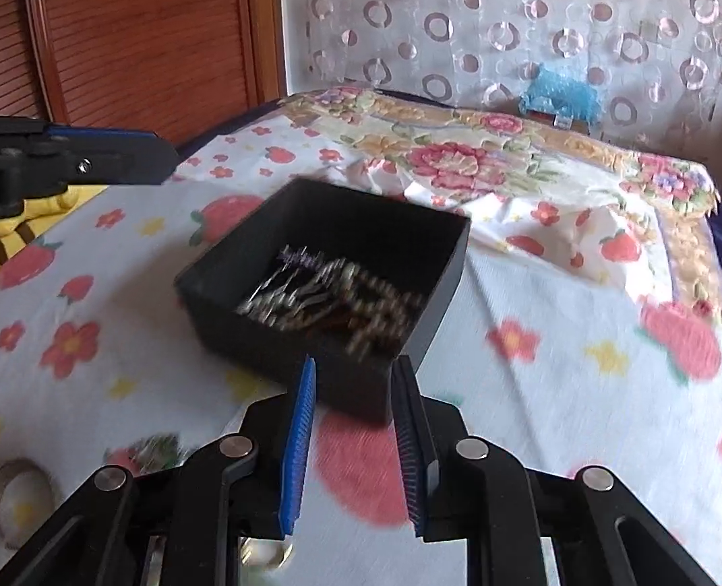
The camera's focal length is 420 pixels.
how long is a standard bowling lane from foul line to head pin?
It's 60 feet, about 18.3 m.
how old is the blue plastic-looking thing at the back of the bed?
Can't tell its age from a photo.
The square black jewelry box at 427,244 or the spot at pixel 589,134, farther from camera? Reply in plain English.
That's the spot at pixel 589,134.
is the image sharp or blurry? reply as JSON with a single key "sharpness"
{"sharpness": "blurry"}
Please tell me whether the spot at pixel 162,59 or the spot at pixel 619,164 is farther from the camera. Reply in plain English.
The spot at pixel 619,164, it's more distant.
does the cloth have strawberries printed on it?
Yes, strawberries and flowers.
